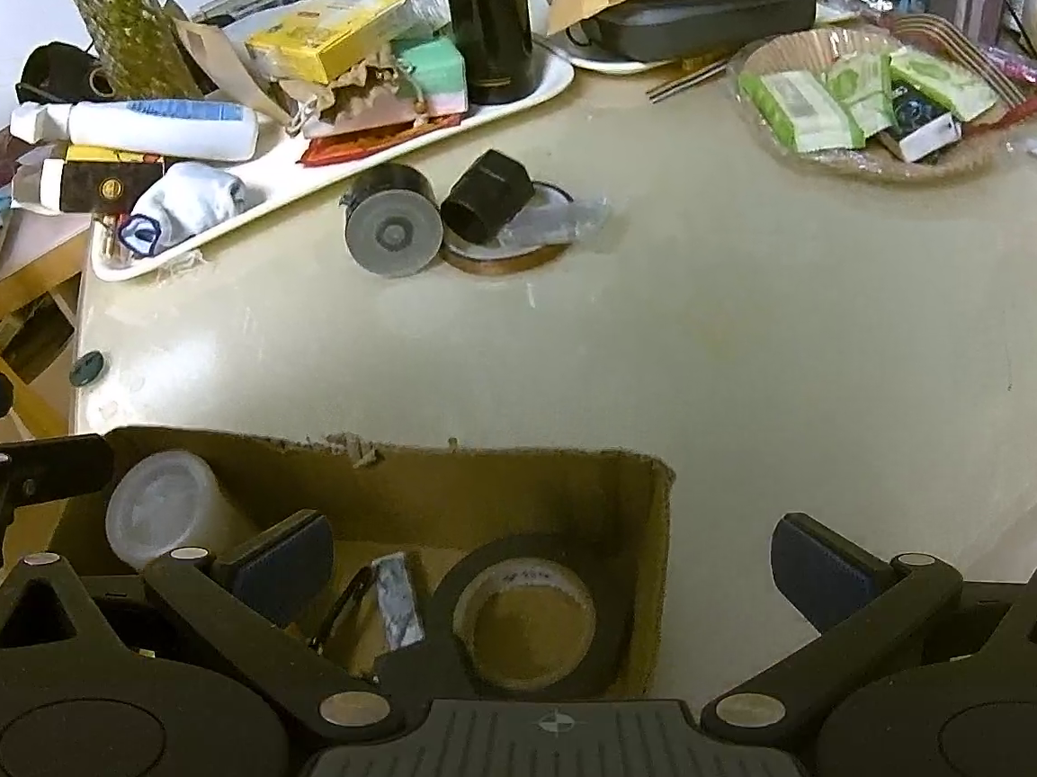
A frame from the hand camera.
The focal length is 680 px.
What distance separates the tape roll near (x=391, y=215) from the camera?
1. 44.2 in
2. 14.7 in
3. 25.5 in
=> 2. 14.7 in
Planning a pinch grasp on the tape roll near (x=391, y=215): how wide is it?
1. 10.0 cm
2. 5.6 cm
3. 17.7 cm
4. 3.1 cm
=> 2. 5.6 cm
